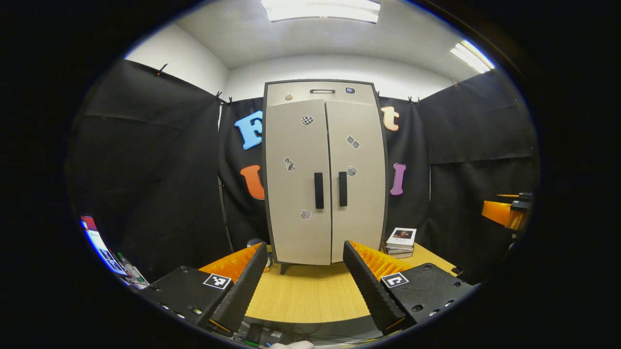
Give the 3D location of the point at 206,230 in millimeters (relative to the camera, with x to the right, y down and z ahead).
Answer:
(-720, 428, 857)

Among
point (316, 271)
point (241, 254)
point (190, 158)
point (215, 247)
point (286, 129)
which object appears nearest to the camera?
point (241, 254)

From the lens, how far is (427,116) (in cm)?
94.4

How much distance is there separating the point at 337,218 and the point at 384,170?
0.282 metres

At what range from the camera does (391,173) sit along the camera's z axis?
1083 millimetres

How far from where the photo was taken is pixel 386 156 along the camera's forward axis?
55.8 centimetres

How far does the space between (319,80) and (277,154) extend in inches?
17.79

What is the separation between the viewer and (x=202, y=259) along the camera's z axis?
0.730 m

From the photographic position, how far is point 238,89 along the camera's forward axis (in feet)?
4.651

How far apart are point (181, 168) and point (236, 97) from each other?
0.866m

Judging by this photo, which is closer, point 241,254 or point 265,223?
point 241,254

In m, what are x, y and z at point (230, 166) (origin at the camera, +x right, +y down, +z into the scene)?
(-0.624, -0.094, 1.109)

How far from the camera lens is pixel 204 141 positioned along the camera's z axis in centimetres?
88.6

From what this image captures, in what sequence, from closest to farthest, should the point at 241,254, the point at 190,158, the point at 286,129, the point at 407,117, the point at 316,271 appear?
the point at 241,254
the point at 286,129
the point at 316,271
the point at 190,158
the point at 407,117

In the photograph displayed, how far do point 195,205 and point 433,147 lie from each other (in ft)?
5.997

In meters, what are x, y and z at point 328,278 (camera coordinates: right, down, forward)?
(0.091, 0.539, 0.574)

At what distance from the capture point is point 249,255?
0.354 ft

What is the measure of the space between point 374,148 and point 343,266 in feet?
2.195

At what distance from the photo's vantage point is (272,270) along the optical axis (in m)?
0.651

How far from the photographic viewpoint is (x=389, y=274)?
0.236 feet

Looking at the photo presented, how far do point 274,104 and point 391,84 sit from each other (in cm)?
162.4

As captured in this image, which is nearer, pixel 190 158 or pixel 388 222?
pixel 190 158

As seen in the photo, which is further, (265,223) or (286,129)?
(265,223)
